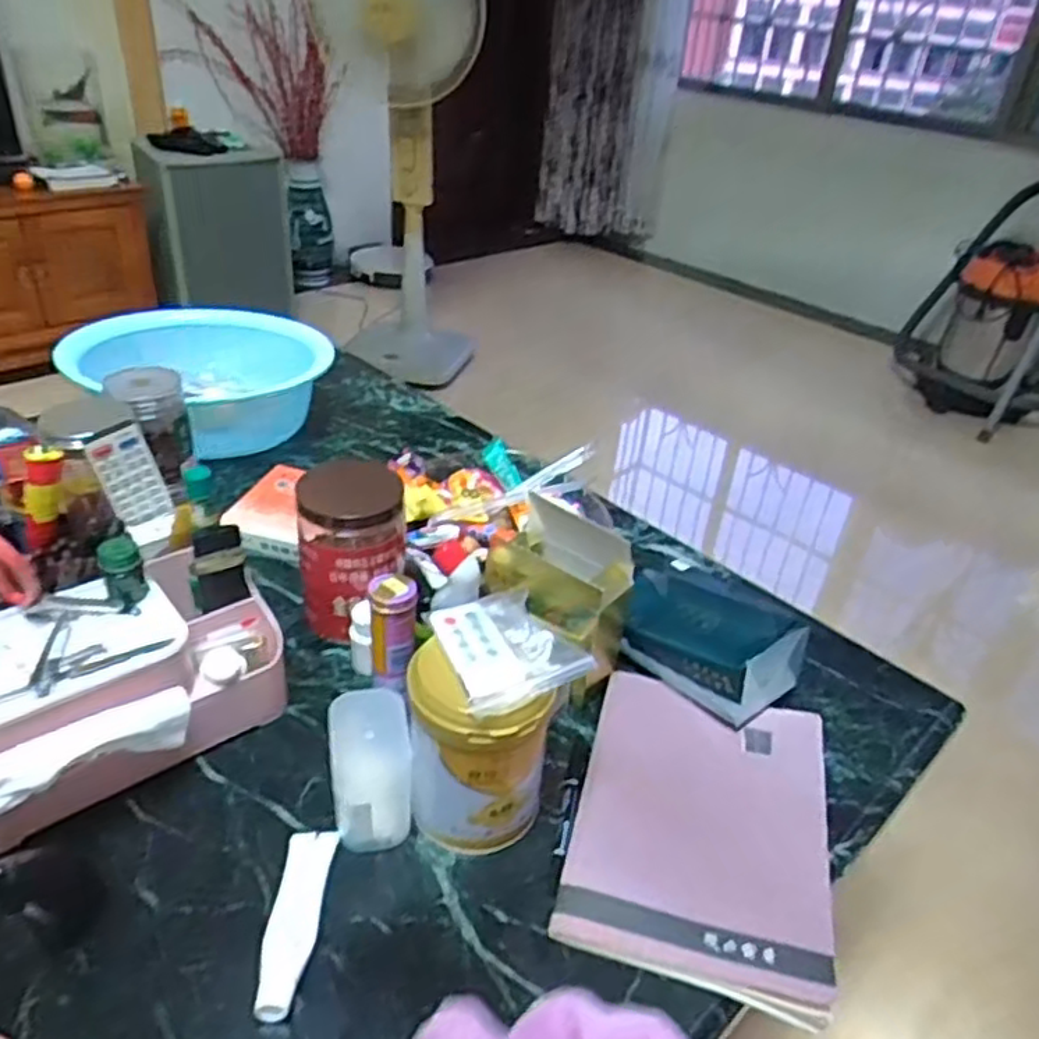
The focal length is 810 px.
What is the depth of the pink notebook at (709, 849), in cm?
61.2
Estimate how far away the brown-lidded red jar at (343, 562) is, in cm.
73.8
